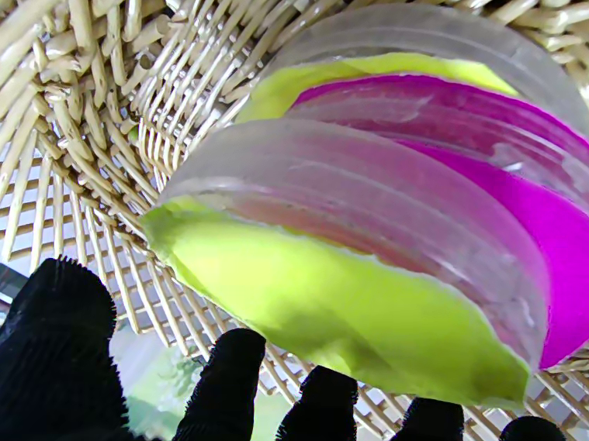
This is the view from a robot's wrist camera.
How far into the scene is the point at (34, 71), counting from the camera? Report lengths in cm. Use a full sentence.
Along the camera's viewing axis, the point at (34, 71) is 12.5 cm out.

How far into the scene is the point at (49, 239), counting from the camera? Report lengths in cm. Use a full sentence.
Along the camera's viewing axis, the point at (49, 239) is 19.7 cm out.

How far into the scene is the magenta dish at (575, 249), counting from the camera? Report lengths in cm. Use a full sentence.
Along the camera's viewing axis, the magenta dish at (575, 249) is 8.1 cm out.

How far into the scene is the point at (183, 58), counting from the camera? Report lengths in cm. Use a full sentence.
Along the camera's viewing axis, the point at (183, 58) is 13.3 cm out.

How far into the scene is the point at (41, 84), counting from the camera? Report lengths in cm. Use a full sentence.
Along the camera's viewing axis, the point at (41, 84) is 13.1 cm out.

